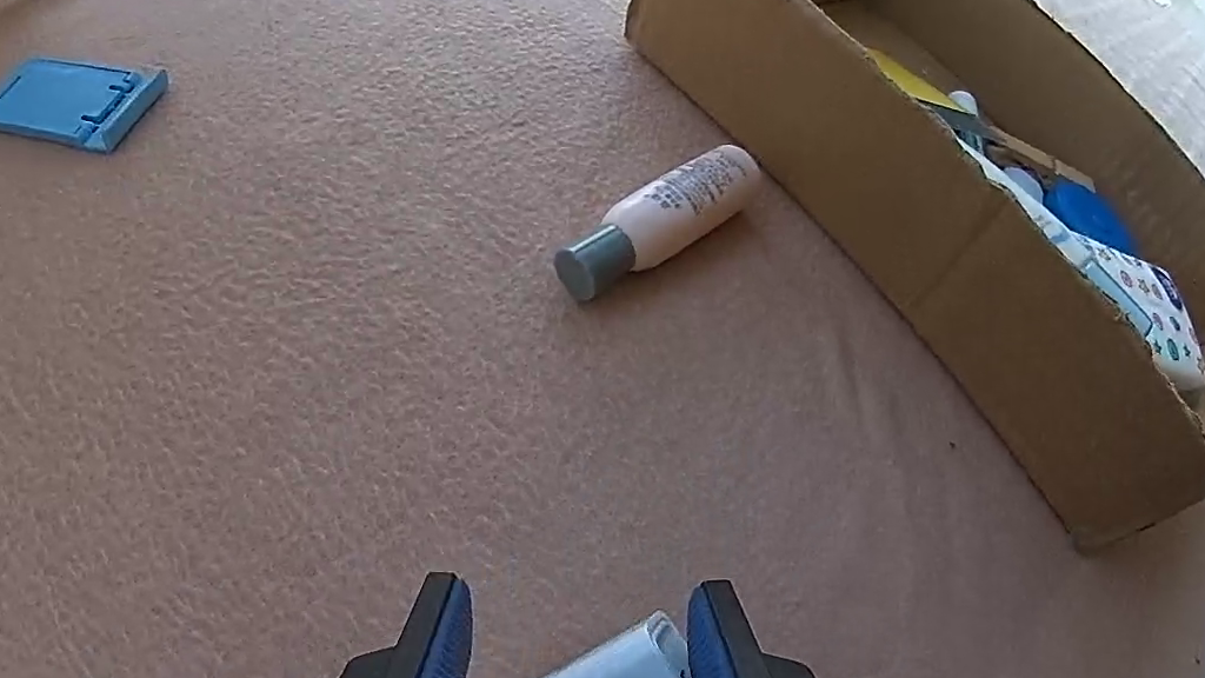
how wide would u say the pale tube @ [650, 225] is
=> 20 millimeters
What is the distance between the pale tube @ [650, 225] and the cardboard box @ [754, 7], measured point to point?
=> 81 millimeters
